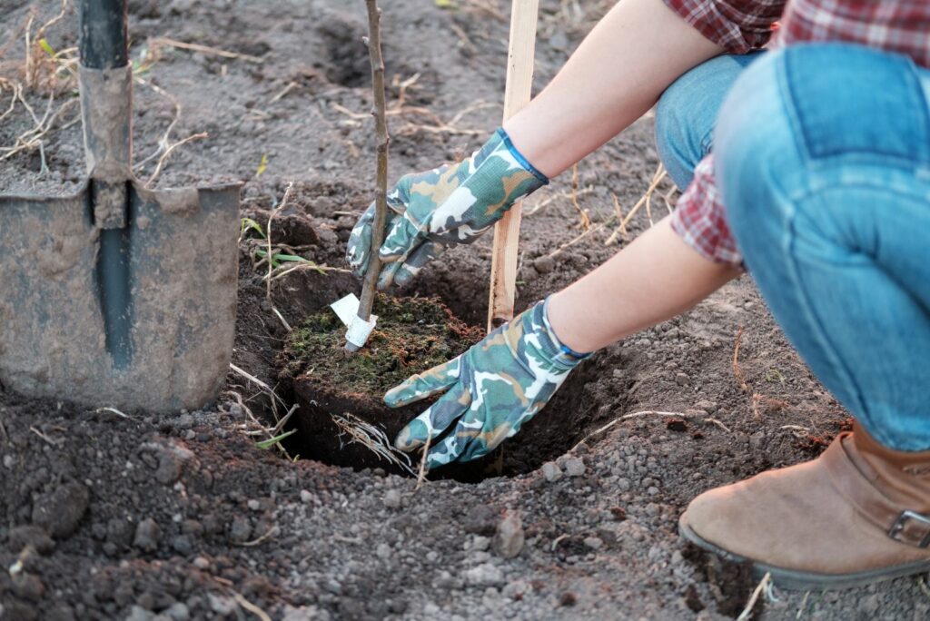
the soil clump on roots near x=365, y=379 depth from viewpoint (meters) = 1.75
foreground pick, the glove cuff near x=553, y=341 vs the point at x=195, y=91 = glove cuff near x=553, y=341
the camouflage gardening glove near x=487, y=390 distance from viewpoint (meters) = 1.61
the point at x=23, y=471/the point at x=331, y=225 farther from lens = point at x=331, y=225
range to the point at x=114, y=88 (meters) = 1.50
